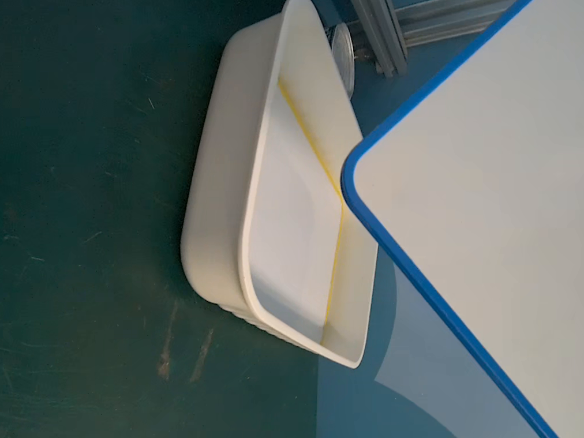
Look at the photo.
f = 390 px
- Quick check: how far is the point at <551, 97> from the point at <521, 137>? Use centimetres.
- About 2.9 cm
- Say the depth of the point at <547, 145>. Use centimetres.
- About 22.0 cm
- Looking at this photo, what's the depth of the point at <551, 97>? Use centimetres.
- About 22.6 cm
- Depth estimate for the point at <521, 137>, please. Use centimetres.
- About 21.7 cm
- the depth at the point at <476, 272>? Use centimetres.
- About 19.2 cm
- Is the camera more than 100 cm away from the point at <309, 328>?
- No
